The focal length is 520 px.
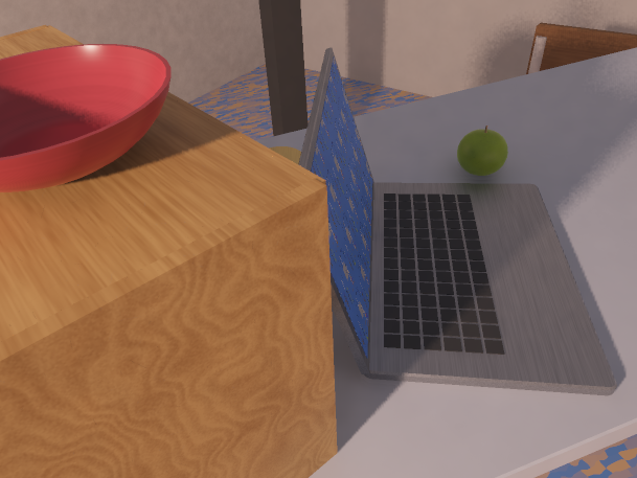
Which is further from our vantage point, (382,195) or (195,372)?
(382,195)

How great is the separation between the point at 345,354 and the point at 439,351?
0.09 metres

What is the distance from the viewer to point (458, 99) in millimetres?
953

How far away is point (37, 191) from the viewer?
0.923 ft

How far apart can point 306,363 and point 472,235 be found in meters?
0.36

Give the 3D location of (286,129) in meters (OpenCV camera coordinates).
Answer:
(-0.137, -0.462, 2.184)

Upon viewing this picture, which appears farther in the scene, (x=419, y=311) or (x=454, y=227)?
(x=454, y=227)

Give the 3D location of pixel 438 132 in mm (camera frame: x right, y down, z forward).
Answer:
(195, -174, 865)

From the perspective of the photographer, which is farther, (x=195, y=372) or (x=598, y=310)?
(x=598, y=310)

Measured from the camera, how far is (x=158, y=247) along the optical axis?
23.8cm

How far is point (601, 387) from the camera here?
471 mm

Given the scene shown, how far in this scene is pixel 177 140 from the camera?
319 millimetres

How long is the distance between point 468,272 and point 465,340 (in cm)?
9.9

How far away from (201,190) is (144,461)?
14.9cm

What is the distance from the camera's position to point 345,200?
53.2cm

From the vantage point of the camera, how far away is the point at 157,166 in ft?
0.97

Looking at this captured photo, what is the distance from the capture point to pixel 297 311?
1.002 ft

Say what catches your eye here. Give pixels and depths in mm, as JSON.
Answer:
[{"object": "laptop", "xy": [447, 272], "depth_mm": 589}, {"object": "bowl", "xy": [28, 117], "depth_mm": 338}]
